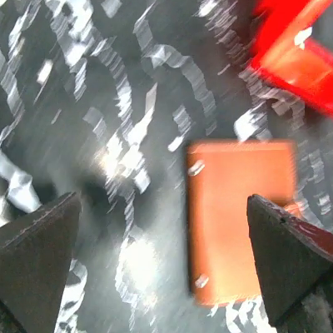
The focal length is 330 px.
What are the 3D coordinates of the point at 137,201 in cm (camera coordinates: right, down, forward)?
(-1.8, 2.2, 20.8)

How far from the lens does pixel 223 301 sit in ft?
0.69

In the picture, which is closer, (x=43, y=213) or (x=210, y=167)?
(x=43, y=213)

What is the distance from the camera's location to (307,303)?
0.280 ft

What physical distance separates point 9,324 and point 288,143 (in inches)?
8.76

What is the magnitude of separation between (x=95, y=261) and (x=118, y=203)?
0.04 meters

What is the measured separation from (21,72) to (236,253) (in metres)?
0.17

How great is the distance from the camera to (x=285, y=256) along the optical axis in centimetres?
10.2

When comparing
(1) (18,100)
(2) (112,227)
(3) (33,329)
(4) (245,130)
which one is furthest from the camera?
(4) (245,130)

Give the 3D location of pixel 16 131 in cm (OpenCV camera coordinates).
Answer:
(-8.4, -2.0, 18.2)

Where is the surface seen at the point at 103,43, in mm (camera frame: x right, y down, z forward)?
(-39, -77, 198)

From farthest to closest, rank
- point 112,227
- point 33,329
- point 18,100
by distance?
point 112,227, point 18,100, point 33,329

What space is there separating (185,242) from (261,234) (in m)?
0.10

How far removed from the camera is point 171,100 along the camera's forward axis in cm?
21.5

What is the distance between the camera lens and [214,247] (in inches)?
8.40

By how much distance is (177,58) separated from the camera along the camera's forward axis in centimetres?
21.6

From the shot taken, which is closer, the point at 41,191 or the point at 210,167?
the point at 41,191

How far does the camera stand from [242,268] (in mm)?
218

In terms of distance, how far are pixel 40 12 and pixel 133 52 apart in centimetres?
5.8

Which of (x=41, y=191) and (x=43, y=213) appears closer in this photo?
(x=43, y=213)

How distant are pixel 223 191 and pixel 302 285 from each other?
13.0cm

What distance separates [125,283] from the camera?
206mm

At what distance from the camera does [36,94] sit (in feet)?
0.61
